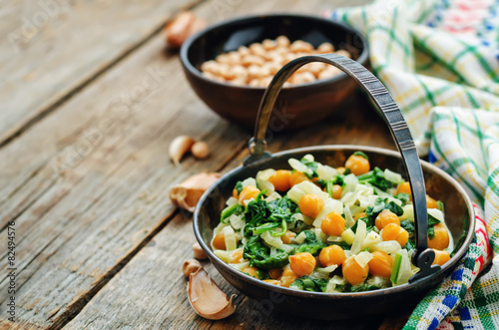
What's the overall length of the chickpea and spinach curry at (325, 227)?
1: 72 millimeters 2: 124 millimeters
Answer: 2
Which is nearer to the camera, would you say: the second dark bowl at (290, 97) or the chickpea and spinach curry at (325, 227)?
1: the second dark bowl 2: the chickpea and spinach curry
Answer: 2
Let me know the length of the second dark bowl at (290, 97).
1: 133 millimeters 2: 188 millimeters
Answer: 1
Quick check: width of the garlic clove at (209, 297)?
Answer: 18 millimeters
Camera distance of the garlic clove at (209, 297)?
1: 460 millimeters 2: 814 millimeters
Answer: 1
